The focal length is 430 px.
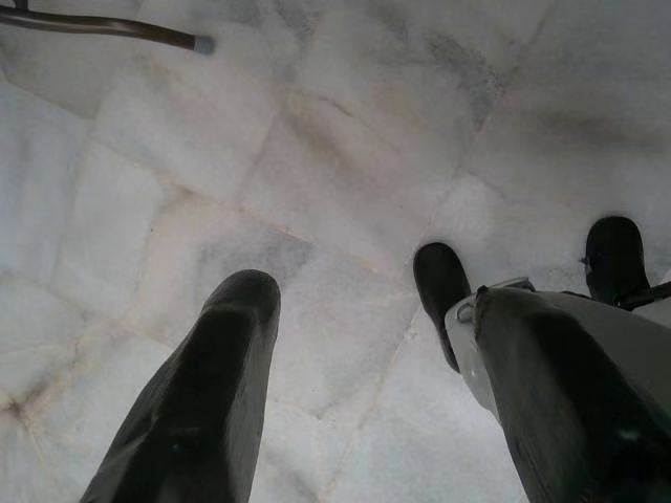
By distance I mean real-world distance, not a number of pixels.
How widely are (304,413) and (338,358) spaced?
0.103 meters

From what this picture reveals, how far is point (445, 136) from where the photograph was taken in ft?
1.999

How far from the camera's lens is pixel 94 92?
26.63 inches

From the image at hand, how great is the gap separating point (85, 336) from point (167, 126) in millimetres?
371

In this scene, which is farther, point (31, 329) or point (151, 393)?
point (31, 329)

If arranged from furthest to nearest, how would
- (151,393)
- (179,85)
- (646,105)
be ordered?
(179,85), (646,105), (151,393)

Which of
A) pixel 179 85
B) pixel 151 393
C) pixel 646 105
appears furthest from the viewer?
pixel 179 85

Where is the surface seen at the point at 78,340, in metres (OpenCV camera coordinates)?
(-0.426, 0.147, 0.711)

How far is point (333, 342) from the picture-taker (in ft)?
2.138

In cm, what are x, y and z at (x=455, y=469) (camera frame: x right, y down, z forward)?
(18.1, 33.0, 64.3)

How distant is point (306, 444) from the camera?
66.8cm

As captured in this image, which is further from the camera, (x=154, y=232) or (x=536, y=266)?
(x=154, y=232)

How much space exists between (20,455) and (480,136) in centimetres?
91.2

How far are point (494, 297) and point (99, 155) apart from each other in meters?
0.735

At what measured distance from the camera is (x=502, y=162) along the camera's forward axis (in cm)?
60.3

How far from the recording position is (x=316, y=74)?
62.9 centimetres

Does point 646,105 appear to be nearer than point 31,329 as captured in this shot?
Yes

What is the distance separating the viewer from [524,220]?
1.984 feet

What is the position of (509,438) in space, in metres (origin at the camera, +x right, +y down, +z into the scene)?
(0.035, 0.038, 0.086)

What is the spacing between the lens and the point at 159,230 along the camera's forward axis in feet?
2.225

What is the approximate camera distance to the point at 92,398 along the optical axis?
714 millimetres

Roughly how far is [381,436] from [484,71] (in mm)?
555

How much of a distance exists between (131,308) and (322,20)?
53.5 cm
